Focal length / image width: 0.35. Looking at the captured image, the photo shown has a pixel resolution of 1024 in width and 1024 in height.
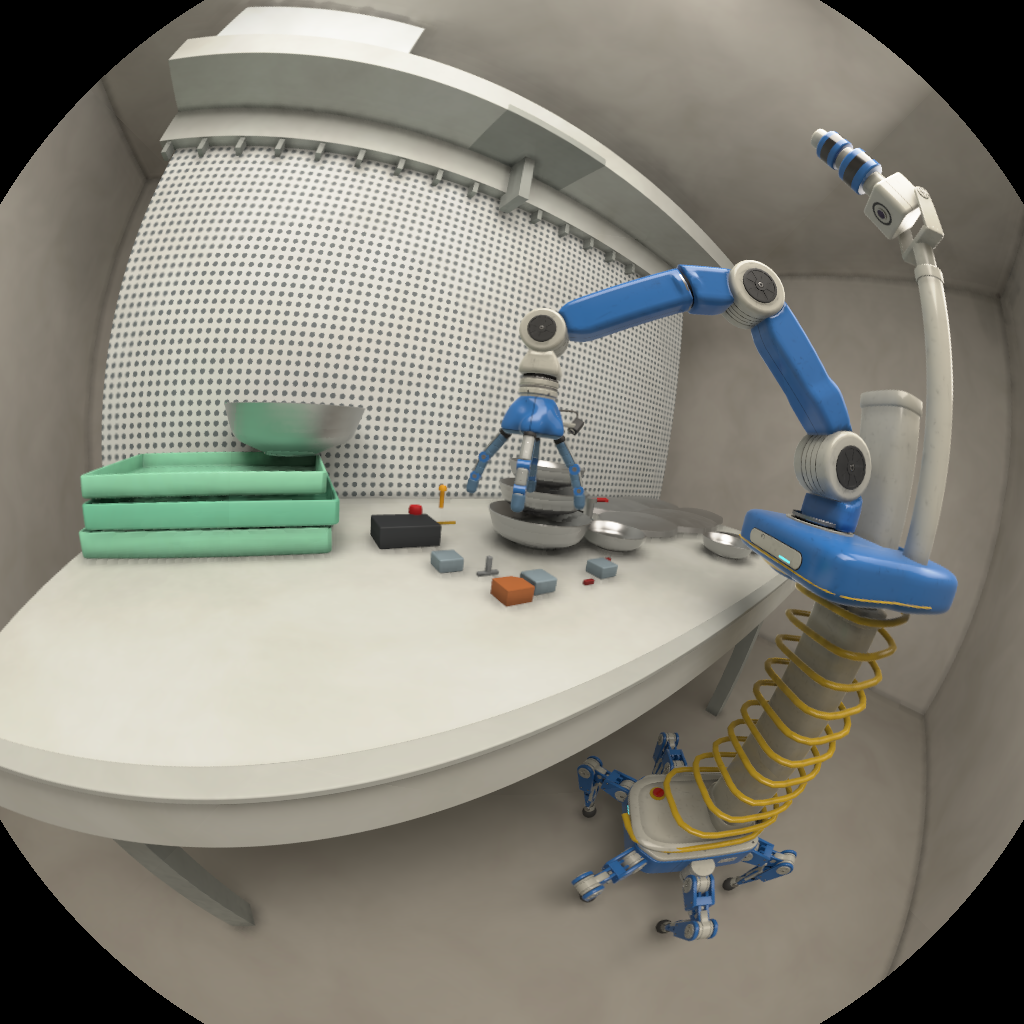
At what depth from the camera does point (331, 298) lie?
34.68 inches

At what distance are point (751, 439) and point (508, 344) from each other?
1.991 m

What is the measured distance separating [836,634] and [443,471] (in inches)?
48.37

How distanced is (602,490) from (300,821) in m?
1.709

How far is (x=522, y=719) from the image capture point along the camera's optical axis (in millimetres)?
316

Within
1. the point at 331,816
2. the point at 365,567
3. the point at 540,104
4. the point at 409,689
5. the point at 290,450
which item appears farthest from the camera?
the point at 540,104

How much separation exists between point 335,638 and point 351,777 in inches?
8.37

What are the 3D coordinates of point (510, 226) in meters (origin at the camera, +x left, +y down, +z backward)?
(0.006, -1.122, -1.106)

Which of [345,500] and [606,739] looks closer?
[345,500]

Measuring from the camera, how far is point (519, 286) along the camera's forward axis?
1209mm

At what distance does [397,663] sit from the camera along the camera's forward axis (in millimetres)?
376

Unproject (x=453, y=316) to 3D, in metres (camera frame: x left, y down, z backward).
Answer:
(0.203, -0.679, -1.115)

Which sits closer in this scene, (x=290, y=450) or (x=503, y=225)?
(x=290, y=450)

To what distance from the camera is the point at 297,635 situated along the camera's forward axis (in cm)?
38.0

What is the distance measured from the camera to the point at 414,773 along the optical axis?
0.236m

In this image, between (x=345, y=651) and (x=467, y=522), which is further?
(x=467, y=522)

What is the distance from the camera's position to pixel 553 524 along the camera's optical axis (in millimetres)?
993

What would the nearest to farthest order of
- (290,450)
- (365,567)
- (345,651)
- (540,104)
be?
(345,651) → (365,567) → (290,450) → (540,104)

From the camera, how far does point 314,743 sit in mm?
235

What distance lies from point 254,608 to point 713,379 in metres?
3.034

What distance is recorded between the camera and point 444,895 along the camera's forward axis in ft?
1.791

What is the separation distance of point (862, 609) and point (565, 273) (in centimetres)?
154.1

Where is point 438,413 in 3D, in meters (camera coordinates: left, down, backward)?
(0.253, -0.339, -1.190)
